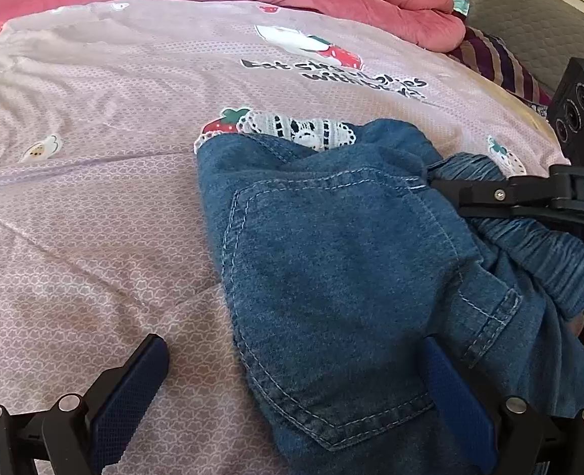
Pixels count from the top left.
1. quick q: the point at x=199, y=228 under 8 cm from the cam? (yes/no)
no
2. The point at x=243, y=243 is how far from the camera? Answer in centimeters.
11 cm
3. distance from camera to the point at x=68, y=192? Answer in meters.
0.14 m
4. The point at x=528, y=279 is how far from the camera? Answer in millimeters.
111 mm
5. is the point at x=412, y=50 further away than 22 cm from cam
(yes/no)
yes
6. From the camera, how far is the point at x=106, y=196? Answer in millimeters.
145 mm
